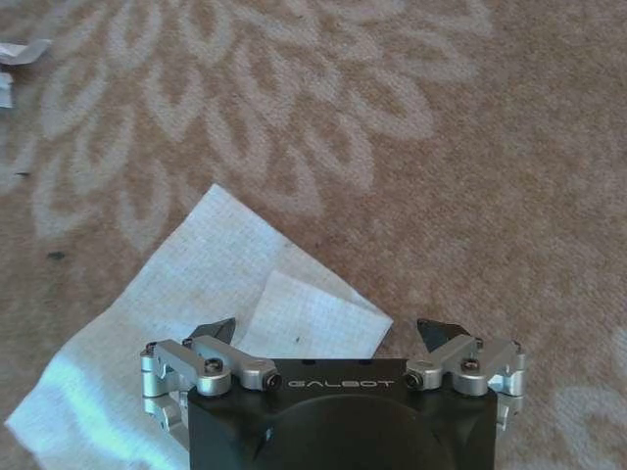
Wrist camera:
1. In the actual world, point 50,238 is how far from point 563,369? Report lengths in centimeters.
31.8 centimeters
2. How far off is point 593,66 from whoever took this picture? Report lengths in centimeters.
24.8 centimeters
3. Camera-to-point 563,369 range? Report lengths in centimeters.
21.9 centimeters
4. Work out how far point 509,188 is from point 405,231. Report lengths in centimeters.
7.2 centimeters
5. How far away from the viewer does point 50,238 sit? Report lengths in centimeters.
23.7 centimeters
6. What's the camera depth reading for point 509,188? Report lengths in centimeters.
23.7 centimeters
7. Along the viewing direction, how far away is point 481,327? Report lengths in centimeters.
22.2 centimeters
